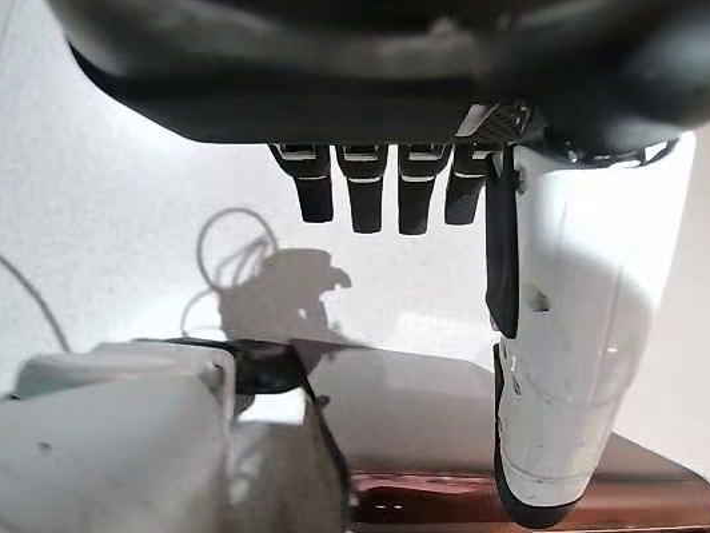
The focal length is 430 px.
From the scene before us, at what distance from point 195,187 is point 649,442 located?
32.03 inches

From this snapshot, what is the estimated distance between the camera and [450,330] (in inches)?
25.16

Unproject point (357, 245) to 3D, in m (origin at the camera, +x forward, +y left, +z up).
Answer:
(0.628, -0.003, 0.030)

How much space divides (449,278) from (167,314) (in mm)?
387

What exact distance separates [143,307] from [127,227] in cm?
10.1

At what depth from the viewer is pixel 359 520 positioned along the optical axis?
198 millimetres

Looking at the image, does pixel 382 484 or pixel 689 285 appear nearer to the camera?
pixel 382 484

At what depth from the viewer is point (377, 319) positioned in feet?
2.018

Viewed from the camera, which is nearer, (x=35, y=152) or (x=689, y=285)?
(x=35, y=152)

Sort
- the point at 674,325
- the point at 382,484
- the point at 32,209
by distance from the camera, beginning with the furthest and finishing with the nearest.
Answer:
the point at 674,325
the point at 32,209
the point at 382,484

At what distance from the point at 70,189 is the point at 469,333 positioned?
1.826 feet

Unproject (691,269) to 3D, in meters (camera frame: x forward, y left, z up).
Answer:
(0.777, -0.646, -0.006)

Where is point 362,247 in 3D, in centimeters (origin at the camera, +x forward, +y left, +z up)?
(62.9, -1.1, 2.6)

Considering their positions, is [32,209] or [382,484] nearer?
[382,484]

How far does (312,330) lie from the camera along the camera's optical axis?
0.591 m

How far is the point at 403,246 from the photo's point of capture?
2.120 ft

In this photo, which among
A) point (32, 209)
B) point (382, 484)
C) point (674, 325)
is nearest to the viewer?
point (382, 484)

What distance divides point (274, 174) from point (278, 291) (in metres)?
0.166

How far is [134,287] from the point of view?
1.798 ft

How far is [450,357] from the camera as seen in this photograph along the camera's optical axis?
0.631 metres

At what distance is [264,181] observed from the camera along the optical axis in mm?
612

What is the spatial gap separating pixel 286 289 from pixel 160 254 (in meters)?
0.158

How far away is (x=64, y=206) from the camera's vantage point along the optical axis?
0.547 metres
